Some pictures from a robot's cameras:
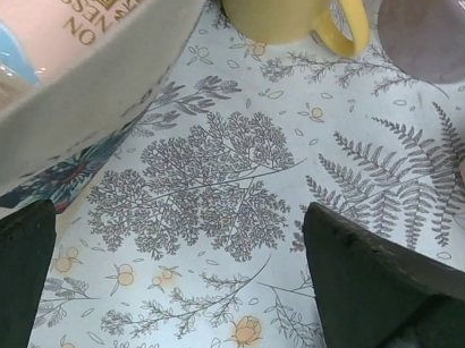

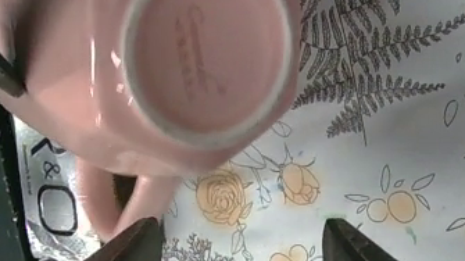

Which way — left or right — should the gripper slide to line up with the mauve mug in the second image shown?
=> left
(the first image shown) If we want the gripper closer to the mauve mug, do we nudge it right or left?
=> right
